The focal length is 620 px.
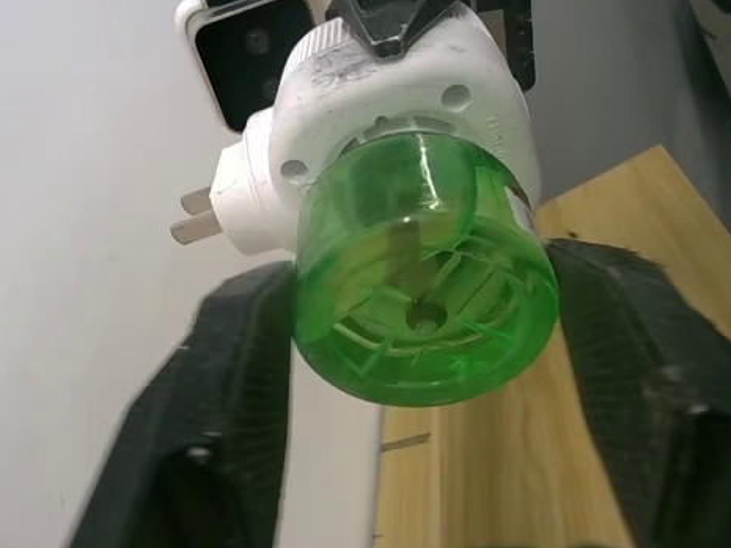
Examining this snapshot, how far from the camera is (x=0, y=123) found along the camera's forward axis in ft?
1.088

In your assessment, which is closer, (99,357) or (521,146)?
(521,146)

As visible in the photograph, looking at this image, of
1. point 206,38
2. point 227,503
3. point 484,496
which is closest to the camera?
point 227,503

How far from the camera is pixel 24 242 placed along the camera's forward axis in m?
0.315

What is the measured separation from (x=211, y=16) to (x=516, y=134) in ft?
0.373

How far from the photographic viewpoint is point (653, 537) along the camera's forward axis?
0.243ft

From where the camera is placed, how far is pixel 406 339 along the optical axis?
0.110m

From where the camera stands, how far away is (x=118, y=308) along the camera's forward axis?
35.0cm

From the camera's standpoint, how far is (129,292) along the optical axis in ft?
1.186

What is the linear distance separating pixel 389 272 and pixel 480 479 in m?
0.323

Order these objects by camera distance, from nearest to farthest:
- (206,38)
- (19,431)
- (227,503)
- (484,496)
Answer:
(227,503) < (206,38) < (19,431) < (484,496)

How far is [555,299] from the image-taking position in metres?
0.101

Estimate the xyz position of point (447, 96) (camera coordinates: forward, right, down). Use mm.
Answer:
(120, 16, -35)

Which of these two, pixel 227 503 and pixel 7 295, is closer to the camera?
pixel 227 503

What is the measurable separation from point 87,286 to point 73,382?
0.056 meters

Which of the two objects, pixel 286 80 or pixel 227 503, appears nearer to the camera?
pixel 227 503

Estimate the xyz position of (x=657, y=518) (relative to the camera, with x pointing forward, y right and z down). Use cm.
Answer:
(7.4, 3.4, 2.8)

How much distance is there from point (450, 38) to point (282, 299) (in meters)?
0.063

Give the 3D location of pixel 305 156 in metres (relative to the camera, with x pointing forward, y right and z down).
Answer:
(0.124, -0.012, -0.024)

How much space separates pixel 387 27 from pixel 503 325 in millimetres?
62

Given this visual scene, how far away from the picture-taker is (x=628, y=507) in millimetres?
79

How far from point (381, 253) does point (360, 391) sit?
2.8 centimetres

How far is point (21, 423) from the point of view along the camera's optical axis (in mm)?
274
